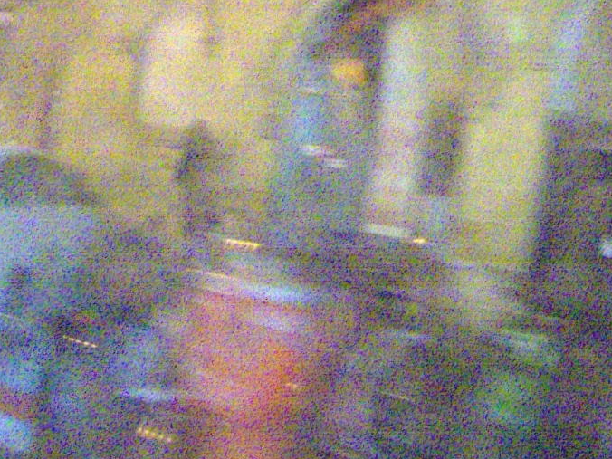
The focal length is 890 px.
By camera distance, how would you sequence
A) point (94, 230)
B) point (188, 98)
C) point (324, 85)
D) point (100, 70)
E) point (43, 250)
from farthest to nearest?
1. point (100, 70)
2. point (188, 98)
3. point (324, 85)
4. point (94, 230)
5. point (43, 250)

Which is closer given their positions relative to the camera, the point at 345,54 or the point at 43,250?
the point at 43,250

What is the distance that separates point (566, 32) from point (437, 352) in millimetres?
5077

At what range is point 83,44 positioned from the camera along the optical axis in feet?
44.6

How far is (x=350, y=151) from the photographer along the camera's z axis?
12118 millimetres

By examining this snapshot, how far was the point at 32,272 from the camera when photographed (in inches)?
243

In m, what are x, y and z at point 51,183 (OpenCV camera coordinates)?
(-1.74, -0.31, 6.68)

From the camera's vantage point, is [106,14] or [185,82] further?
[106,14]

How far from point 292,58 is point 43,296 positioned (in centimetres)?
533

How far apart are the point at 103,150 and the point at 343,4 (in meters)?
4.40

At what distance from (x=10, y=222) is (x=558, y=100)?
5.35 metres

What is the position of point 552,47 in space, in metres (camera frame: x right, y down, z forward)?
(2.42, -1.73, 8.51)

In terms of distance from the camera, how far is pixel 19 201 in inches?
241

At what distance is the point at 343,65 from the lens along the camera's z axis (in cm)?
1181

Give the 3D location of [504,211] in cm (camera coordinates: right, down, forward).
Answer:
(201, -17, 881)

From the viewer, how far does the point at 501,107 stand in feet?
29.1

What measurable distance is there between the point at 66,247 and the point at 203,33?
572 centimetres

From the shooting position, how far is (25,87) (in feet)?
47.9

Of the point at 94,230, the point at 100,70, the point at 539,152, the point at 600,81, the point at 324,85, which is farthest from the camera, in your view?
the point at 100,70

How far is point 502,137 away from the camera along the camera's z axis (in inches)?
350

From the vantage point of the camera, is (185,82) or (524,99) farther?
(185,82)

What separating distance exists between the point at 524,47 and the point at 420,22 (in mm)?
1752

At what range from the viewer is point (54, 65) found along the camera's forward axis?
14.0m
